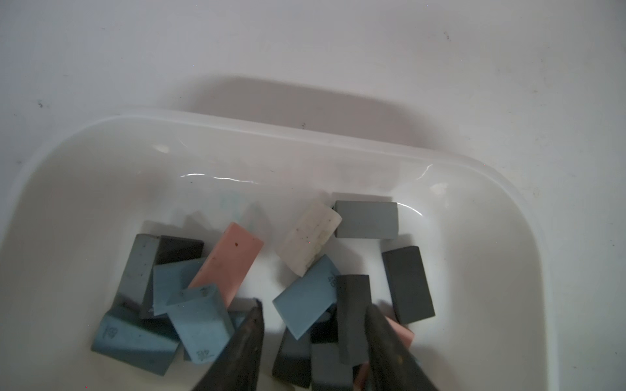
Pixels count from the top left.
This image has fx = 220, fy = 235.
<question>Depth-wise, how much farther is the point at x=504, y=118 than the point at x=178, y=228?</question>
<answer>around 32 millimeters</answer>
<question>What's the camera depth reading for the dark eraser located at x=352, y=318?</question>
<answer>around 138 millimeters</answer>
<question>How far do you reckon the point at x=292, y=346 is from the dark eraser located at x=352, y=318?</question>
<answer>around 42 millimeters</answer>
